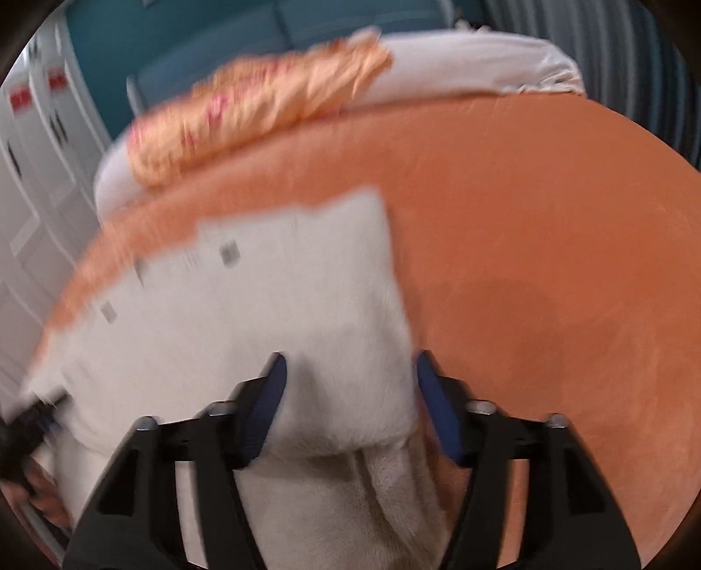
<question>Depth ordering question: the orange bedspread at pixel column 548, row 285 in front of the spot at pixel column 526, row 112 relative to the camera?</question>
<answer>Yes.</answer>
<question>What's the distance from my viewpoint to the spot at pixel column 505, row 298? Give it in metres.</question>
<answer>Approximately 0.143 m.</answer>
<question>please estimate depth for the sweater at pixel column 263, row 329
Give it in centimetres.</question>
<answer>About 16.2 cm.</answer>
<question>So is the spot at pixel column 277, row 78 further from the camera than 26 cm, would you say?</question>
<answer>Yes.</answer>
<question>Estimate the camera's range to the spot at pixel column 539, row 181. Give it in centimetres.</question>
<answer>Somewhere near 20.9 cm.</answer>
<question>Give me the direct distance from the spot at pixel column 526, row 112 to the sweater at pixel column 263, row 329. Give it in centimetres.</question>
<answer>Somewhere around 57.1 cm.</answer>
